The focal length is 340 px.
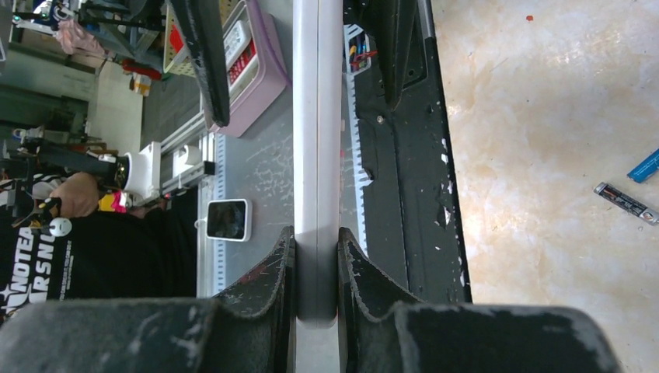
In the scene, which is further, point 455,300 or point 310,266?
point 455,300

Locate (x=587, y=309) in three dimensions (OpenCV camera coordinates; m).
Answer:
(0.204, 0.096, 0.263)

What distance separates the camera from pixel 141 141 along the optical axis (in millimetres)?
3981

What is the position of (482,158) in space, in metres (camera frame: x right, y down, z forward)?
(0.152, -0.030, 0.332)

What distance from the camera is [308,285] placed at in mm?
122

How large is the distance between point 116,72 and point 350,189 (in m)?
4.837

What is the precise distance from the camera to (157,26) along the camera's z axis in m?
2.425

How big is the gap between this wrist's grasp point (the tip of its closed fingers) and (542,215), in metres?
0.237

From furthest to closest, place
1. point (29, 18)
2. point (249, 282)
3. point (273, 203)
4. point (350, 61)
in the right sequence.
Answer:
1. point (29, 18)
2. point (273, 203)
3. point (350, 61)
4. point (249, 282)

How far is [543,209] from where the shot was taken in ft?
0.954

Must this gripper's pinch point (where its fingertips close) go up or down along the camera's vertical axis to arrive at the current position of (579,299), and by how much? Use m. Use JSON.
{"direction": "down", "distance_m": 0.069}

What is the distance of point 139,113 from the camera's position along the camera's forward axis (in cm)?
412.5

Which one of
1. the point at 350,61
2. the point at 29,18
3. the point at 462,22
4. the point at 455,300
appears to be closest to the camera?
the point at 455,300

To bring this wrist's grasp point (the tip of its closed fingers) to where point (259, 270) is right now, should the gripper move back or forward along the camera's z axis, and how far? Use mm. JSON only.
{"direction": "back", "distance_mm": 54}

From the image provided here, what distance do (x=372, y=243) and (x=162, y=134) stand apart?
3.528 m

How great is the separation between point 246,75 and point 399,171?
0.373m

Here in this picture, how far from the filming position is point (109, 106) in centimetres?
407.5

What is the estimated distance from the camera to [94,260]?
826 mm

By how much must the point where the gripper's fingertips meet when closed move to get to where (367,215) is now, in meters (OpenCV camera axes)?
(0.051, 0.013, 0.270)

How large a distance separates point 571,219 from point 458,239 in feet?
0.326

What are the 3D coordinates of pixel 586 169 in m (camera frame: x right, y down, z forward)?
(0.210, -0.016, 0.272)

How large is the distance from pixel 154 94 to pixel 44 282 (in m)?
3.564

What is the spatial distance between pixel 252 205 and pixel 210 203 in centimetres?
13.5

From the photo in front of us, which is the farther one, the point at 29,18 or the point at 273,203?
the point at 29,18

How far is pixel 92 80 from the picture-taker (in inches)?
172.80

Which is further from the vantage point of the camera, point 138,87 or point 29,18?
point 138,87

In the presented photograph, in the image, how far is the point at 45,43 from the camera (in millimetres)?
4001
